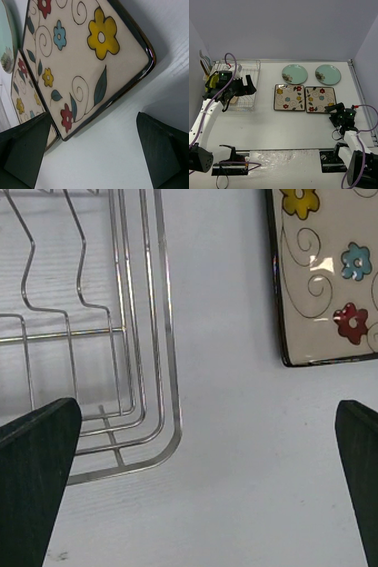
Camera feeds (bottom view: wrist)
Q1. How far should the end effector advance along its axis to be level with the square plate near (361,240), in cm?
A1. 25.5 centimeters

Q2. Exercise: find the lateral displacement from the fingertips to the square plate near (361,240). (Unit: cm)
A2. right 13.1 centimeters

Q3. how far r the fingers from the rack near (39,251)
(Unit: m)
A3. 0.237 meters

